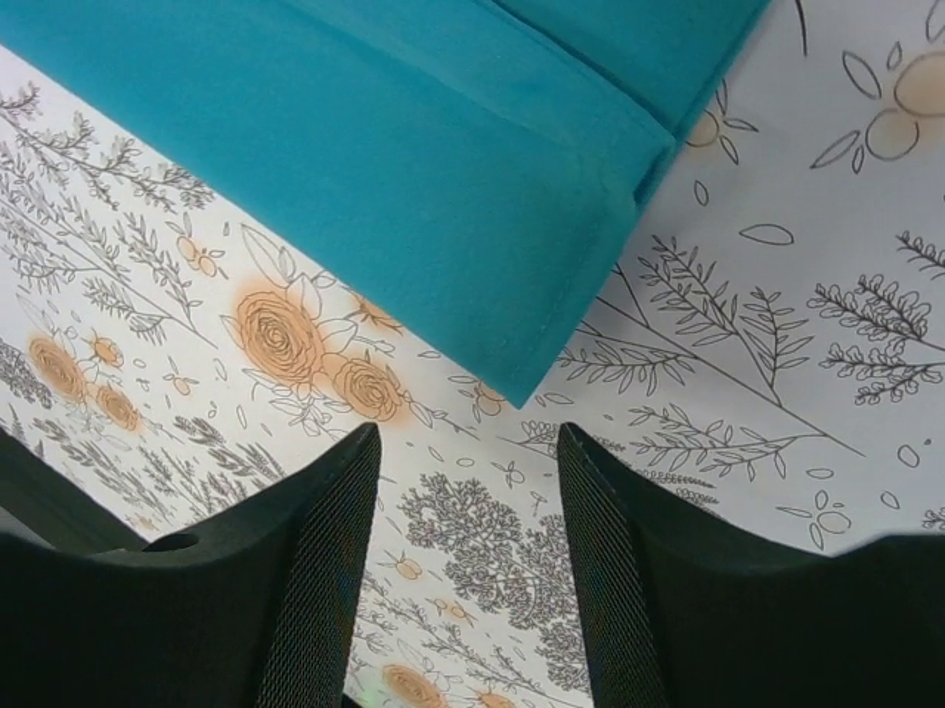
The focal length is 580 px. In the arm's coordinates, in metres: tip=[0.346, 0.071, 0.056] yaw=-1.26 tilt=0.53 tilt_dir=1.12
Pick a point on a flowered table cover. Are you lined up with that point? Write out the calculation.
Flowered table cover: pixel (756, 357)
Where the gripper would land: (511, 374)
Offset right in the image ≈ 0.065 m
Offset up in the image ≈ 0.017 m
Image right, in the arm's axes = (cos(yaw), sin(yaw)) = (cos(-1.26), sin(-1.26)) = (0.306, -0.952)
Image up, in the arm's axes = (-sin(yaw), cos(yaw)) = (0.952, 0.306)
Move = offset right · image right + offset up · image up = 0.065 · (0.306, -0.952) + 0.017 · (0.952, 0.306) = (0.036, -0.057) m
Target = tip + move = (0.346, 0.071) + (0.036, -0.057) = (0.382, 0.014) m
Distance to move = √(0.036² + (-0.057)²) = 0.067 m
Lined up (within 0.02 m)? 0.067 ≥ 0.02, so no
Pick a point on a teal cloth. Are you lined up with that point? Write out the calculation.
Teal cloth: pixel (464, 155)
Where the gripper would land: (511, 374)
Offset right in the image ≈ -0.016 m
Offset up in the image ≈ 0.062 m
Image right, in the arm's axes = (cos(yaw), sin(yaw)) = (cos(-1.26), sin(-1.26)) = (0.306, -0.952)
Image up, in the arm's axes = (-sin(yaw), cos(yaw)) = (0.952, 0.306)
Move = offset right · image right + offset up · image up = -0.016 · (0.306, -0.952) + 0.062 · (0.952, 0.306) = (0.054, 0.034) m
Target = tip + move = (0.346, 0.071) + (0.054, 0.034) = (0.400, 0.105) m
Distance to move = √(0.054² + 0.034²) = 0.064 m
Lined up (within 0.02 m)? 0.064 ≥ 0.02, so no
